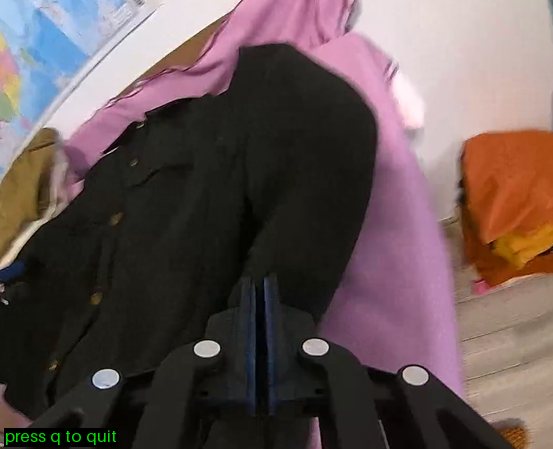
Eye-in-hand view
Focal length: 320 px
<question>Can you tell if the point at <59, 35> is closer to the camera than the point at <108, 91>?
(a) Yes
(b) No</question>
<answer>(a)</answer>
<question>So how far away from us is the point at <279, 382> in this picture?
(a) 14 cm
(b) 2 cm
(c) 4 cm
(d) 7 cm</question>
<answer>(d)</answer>
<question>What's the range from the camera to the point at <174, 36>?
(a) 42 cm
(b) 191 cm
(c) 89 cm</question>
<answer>(a)</answer>
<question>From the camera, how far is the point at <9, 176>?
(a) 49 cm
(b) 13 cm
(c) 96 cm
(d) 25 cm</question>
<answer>(a)</answer>
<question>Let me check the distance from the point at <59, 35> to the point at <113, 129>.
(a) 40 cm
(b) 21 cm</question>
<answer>(b)</answer>
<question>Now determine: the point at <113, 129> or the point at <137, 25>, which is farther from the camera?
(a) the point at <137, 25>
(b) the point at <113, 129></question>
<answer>(b)</answer>
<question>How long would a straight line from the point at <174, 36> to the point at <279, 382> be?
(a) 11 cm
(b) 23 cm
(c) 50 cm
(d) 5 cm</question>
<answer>(c)</answer>
